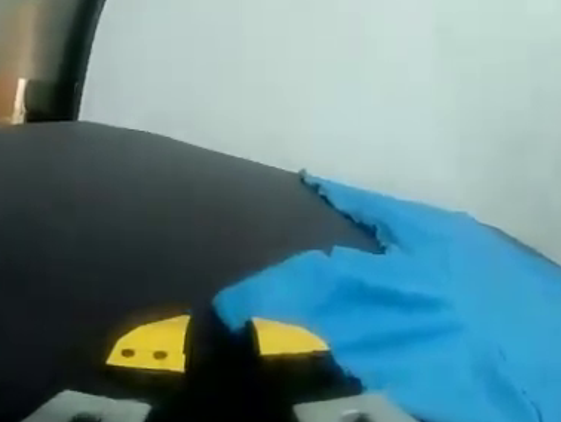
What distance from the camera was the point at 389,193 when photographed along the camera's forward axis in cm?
73.2

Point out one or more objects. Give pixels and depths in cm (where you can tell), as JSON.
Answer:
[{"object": "white wall", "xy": [383, 15], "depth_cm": 61.0}, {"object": "blue cloth", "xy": [456, 318]}]

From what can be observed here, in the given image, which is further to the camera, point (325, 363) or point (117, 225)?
point (117, 225)

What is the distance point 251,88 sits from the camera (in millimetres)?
643

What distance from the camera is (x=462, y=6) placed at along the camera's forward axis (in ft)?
1.986

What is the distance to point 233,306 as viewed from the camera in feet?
0.415

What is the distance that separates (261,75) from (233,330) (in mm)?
619

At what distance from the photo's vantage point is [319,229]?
0.312m

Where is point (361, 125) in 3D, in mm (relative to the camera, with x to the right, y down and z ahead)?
(189, -188, 683)

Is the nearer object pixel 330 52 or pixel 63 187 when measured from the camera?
pixel 63 187

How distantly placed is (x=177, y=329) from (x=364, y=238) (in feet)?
0.850

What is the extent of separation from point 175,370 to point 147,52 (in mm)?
711

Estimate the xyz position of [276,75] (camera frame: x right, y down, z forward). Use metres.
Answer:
(-0.001, -0.293, 0.639)

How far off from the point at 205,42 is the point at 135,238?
0.576 m

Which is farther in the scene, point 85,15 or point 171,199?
point 85,15

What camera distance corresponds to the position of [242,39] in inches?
24.00

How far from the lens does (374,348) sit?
127 millimetres

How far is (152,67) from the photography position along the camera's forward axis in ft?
2.003
